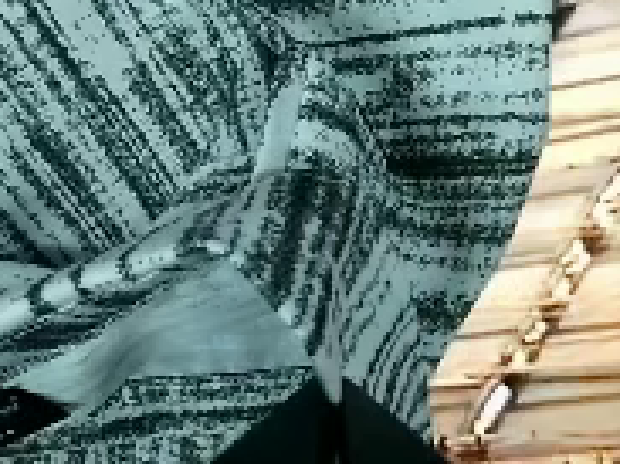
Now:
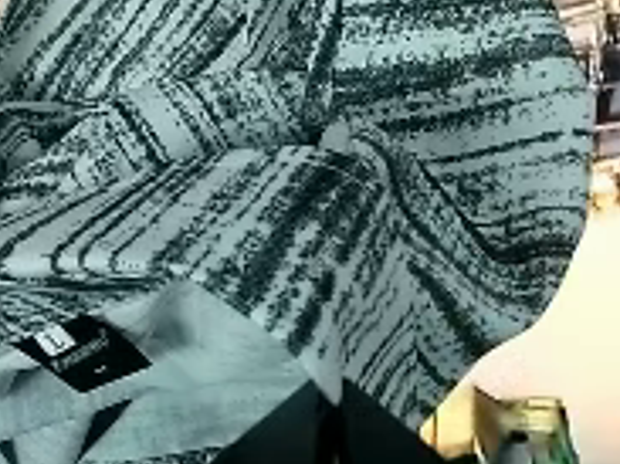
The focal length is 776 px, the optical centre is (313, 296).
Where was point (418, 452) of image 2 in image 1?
on the gripper
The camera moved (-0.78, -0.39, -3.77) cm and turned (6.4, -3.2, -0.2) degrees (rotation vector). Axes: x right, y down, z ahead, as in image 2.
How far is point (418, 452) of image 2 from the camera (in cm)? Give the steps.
Match in image 1: it moves with the camera, so can't triangulate
Depth ≈ 10.8 cm
